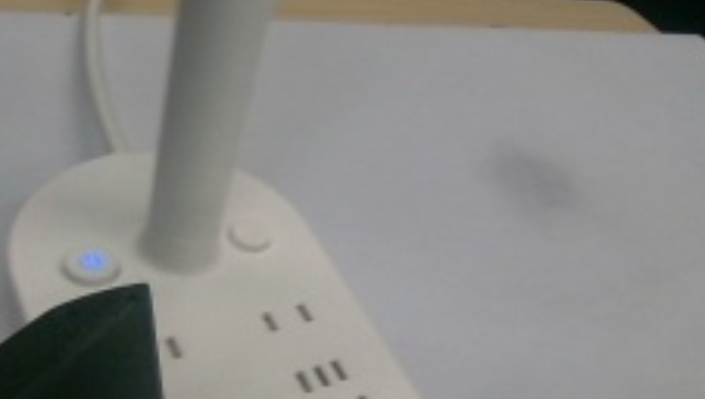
Query: What's the camera's distance to the surface at column 82, row 110? Reply in plain English.
Result: 31.5 centimetres.
Query: I'd like the distance from the camera to the surface at column 594, row 67. Reply in plain English.
Result: Around 52.5 centimetres.
Query: Guess how far the surface at column 70, row 144 is from the lens. Reply in plain English.
Result: 29.7 centimetres from the camera.
Query: distance from the surface at column 369, row 266 to the surface at column 82, row 110? Reply in plain English.
Result: ~14.3 centimetres
Query: Tell me if the surface at column 538, row 313 is beyond 43 centimetres from the camera. Yes or no?
Result: No.
Query: Estimate how far from the lens the surface at column 522, row 263 is. Reply in plain English.
Result: 32.9 centimetres from the camera.
Query: what depth is the surface at column 88, row 67 at
Reply in plain English.
Result: It's about 32.2 centimetres away.
Query: Distance from the surface at column 88, row 67 to the surface at column 70, row 144? Reply in plain English.
Result: Roughly 4.4 centimetres.
